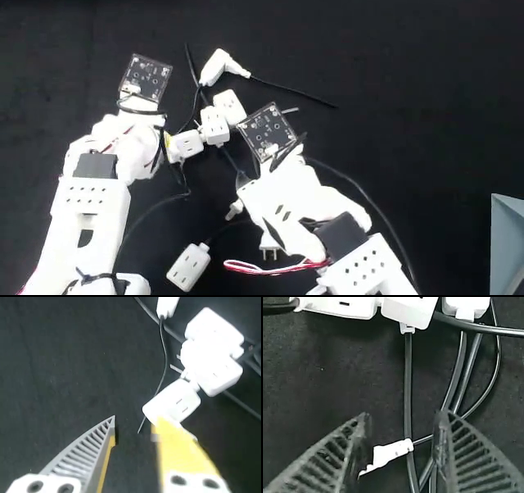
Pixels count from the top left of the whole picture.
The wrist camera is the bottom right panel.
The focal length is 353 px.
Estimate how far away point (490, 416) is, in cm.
21.6
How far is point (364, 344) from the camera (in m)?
0.227
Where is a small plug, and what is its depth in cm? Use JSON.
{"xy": [384, 456], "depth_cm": 19.5}
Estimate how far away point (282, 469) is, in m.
0.204
